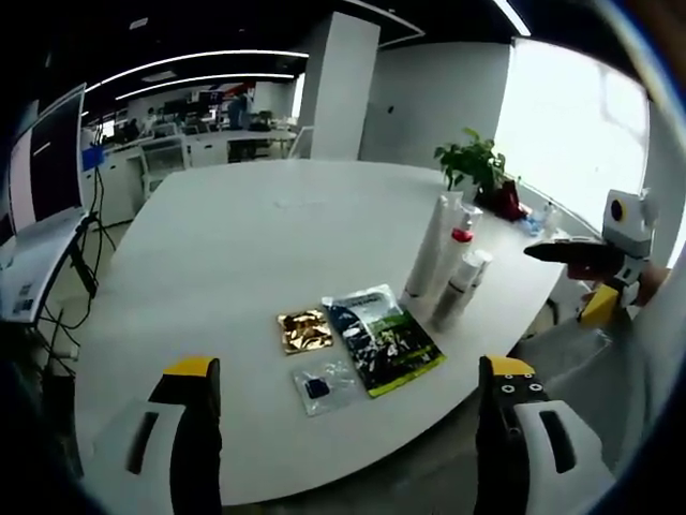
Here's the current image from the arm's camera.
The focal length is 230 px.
If the image is turned a quarter turn clockwise, does the potted plant end up higher or lower than the gold foil sachet at x=306, y=329?
Lower
To have a horizontal scan of the image reach the gold foil sachet at x=306, y=329 before the potted plant, should it begin at the left or right edge?
Left
Would the camera flash's light be weaker by the time it reached the gold foil sachet at x=306, y=329 than at the potted plant?
No
